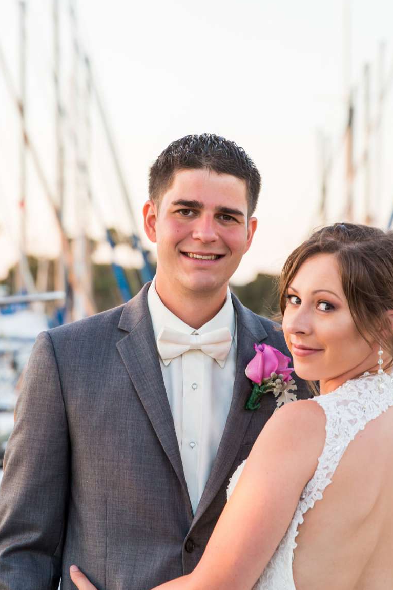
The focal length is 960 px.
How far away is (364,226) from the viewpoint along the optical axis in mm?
1858

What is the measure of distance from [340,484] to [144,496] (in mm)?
443

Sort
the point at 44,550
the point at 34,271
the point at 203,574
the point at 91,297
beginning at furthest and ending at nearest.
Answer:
the point at 34,271 → the point at 91,297 → the point at 44,550 → the point at 203,574

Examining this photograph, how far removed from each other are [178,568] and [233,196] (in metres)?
0.76

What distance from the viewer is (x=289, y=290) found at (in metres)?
1.81

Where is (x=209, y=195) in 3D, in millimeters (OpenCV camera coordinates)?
(27, -208, 2006)

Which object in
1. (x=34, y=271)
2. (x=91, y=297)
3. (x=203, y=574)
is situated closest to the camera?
(x=203, y=574)

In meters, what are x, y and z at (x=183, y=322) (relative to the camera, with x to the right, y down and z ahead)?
(-0.03, 0.06, 2.09)

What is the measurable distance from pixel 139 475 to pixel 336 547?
434mm

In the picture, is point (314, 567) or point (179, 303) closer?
point (314, 567)

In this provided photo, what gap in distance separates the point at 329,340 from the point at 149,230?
1.94ft

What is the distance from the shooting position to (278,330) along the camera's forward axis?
87.5 inches

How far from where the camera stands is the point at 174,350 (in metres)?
2.06

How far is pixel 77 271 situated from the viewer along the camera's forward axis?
17.1 m

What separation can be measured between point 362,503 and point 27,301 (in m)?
4.09

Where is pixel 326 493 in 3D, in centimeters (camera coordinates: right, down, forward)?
(22, 34, 167)

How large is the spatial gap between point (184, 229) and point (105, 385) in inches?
14.3

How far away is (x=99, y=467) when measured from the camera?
196cm

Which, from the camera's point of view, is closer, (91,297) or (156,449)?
(156,449)

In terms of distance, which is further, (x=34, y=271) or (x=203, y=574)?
(x=34, y=271)

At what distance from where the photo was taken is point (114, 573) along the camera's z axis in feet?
6.31

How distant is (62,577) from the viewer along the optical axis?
2.02 metres

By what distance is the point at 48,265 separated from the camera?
2189 centimetres
